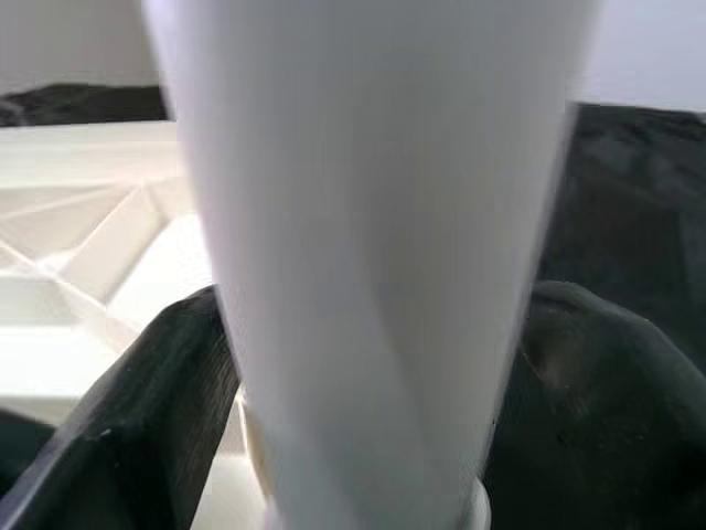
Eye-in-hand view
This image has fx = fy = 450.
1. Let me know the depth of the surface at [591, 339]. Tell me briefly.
2.8 in or so.
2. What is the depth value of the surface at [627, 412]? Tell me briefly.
The depth is 2.6 in.
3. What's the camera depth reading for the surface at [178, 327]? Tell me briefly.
2.7 in.
